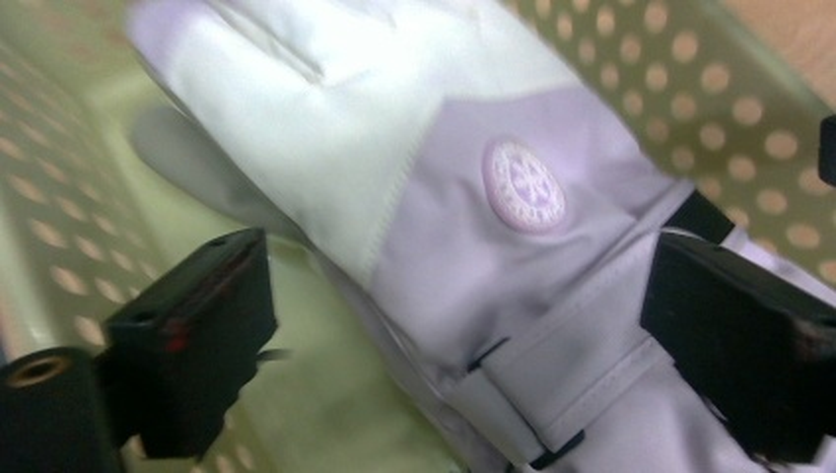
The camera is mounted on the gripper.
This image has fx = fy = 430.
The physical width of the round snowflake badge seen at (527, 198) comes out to 2.7 cm.
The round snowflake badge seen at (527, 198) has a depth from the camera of 11.7 cm.
